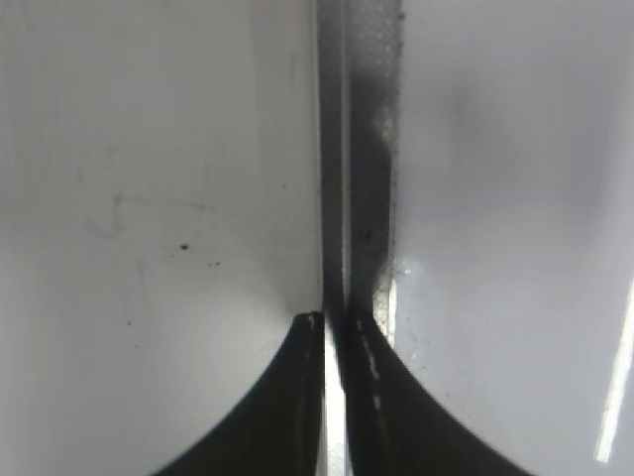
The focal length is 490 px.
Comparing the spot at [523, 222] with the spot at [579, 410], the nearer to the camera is the spot at [523, 222].
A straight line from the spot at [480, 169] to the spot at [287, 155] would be 3.6 cm long.
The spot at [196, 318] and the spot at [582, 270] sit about 8.3 cm from each other.
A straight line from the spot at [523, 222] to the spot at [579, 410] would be 5.5 cm long.
